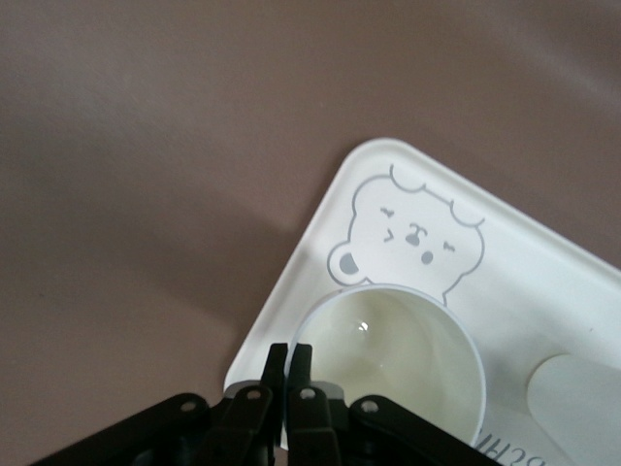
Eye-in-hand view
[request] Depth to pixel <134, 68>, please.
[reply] around 0.247 meters
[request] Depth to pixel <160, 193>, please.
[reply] around 0.253 meters
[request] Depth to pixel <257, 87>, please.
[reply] around 0.253 meters
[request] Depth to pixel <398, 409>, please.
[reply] around 0.109 meters
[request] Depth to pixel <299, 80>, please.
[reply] around 0.255 meters
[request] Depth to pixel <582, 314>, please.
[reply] around 0.276 meters
